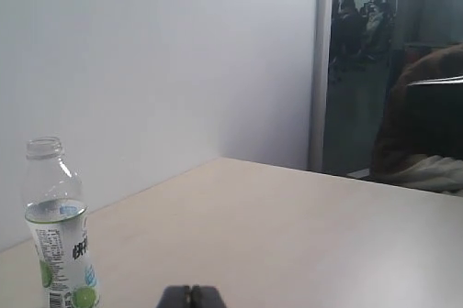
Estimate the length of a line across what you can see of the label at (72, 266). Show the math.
Actual size ≈ 5.8 cm
Edges: (41, 272), (91, 264)
Size in pixels = √((91 - 41)² + (272 - 264)²) = 51 px
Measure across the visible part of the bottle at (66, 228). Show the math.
Actual size ≈ 6.0 cm
Edges: (32, 234), (85, 226)
Size in pixels = √((85 - 32)² + (234 - 226)²) = 54 px
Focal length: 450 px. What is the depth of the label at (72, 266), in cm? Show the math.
Distance = focal length × actual size / size in pixels = 450 × 5.8 / 51 = 51.2 cm
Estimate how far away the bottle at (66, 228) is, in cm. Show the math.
Distance = focal length × actual size / size in pixels = 450 × 6.0 / 54 = 50.0 cm
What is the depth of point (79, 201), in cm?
52.7
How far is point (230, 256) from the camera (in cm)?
69.0
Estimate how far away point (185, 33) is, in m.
0.98
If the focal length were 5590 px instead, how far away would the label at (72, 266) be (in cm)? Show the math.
Distance = focal length × actual size / size in pixels = 5590 × 5.8 / 51 = 635.7 cm
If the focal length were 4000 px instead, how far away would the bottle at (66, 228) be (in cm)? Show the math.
Distance = focal length × actual size / size in pixels = 4000 × 6.0 / 54 = 444.4 cm
